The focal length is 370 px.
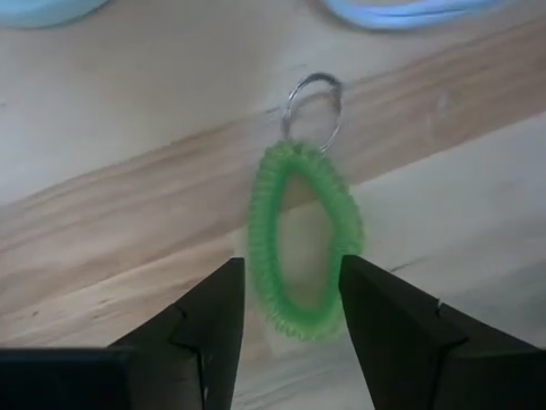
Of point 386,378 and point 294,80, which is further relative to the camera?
point 294,80

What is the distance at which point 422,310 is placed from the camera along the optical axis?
7.2 cm

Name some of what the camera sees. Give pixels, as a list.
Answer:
- small metal ring (313, 103)

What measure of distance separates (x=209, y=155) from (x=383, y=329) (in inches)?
2.88

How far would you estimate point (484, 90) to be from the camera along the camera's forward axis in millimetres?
115

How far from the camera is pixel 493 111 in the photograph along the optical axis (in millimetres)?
115

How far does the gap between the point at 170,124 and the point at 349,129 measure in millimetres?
58

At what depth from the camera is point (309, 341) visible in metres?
0.119

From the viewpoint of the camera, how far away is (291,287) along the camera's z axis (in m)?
0.119

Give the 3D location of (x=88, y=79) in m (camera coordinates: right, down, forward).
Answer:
(-0.061, -0.041, 0.119)

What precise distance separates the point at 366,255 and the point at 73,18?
0.404ft

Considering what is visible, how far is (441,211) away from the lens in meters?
0.117

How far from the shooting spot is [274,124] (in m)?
0.118

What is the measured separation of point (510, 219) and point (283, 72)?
85 millimetres

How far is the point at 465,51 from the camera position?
11.5cm

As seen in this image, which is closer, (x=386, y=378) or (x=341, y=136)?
(x=386, y=378)

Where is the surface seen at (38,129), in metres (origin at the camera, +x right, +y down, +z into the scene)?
(-0.079, -0.025, 0.120)
